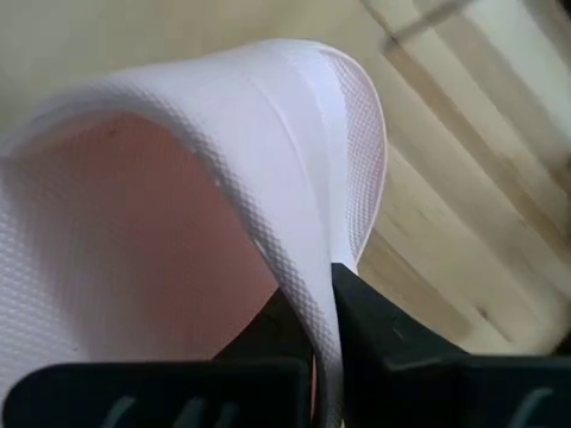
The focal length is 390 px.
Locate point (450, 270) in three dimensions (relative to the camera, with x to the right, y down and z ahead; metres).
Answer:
(0.150, 0.052, 0.351)

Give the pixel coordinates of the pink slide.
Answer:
(136, 203)

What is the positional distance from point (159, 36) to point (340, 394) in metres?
0.223

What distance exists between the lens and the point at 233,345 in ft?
0.205

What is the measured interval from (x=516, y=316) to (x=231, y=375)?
0.422 meters

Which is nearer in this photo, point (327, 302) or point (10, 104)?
point (327, 302)

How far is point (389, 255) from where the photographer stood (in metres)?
0.334

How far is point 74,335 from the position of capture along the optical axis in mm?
122

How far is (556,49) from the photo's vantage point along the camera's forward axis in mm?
337

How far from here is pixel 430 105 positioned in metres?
0.320

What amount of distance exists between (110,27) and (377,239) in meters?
0.246

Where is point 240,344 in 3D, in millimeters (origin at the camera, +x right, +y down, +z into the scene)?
(-7, 21, 63)

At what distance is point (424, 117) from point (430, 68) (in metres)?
0.039

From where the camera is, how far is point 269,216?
0.072 meters

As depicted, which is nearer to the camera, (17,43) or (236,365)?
(236,365)

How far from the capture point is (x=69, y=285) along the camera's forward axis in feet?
0.389

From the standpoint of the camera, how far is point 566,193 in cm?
36.5

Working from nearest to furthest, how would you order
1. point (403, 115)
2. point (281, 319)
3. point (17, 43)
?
point (281, 319)
point (17, 43)
point (403, 115)
